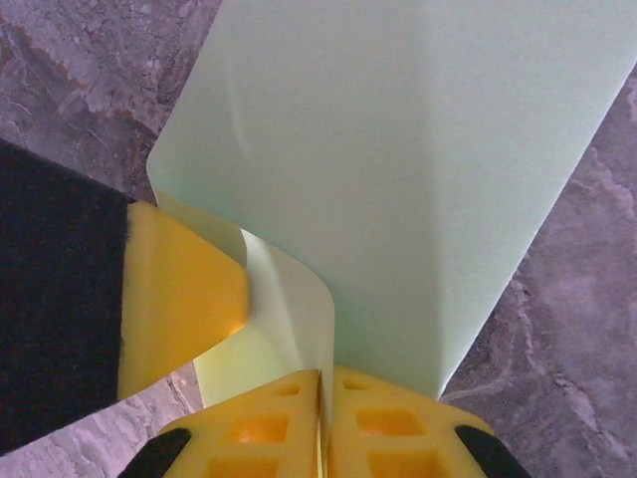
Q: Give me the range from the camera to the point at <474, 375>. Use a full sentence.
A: The z-distance from the camera to the point at <474, 375> is 8.3 centimetres.
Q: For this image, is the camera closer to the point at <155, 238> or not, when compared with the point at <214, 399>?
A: Yes
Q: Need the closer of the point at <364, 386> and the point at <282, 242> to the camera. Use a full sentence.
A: For the point at <364, 386> versus the point at <282, 242>, closer to the camera is the point at <364, 386>.
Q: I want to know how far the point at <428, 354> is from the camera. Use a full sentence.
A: In this image, the depth of the point at <428, 354> is roughly 8.6 centimetres.
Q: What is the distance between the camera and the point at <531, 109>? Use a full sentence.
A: Relative to the camera, the point at <531, 109> sits at a depth of 7.8 centimetres.
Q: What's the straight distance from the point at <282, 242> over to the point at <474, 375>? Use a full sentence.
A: A straight line from the point at <282, 242> to the point at <474, 375> would be 5.4 centimetres long.
